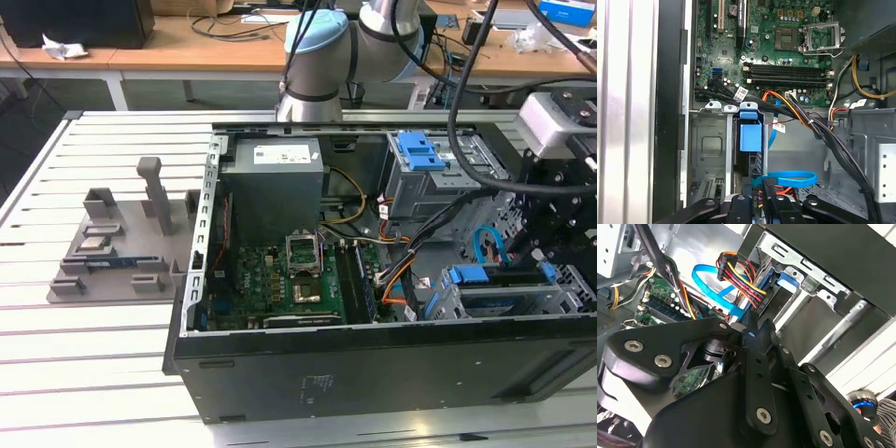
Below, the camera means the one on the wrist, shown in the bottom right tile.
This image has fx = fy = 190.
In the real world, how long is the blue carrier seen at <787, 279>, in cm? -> 1.8 centimeters.
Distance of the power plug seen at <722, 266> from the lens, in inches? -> 6.4 inches.
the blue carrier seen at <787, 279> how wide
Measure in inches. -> 0.4 inches.
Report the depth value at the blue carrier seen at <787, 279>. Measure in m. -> 0.151 meters.
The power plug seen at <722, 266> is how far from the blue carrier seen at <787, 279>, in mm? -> 58 millimeters.
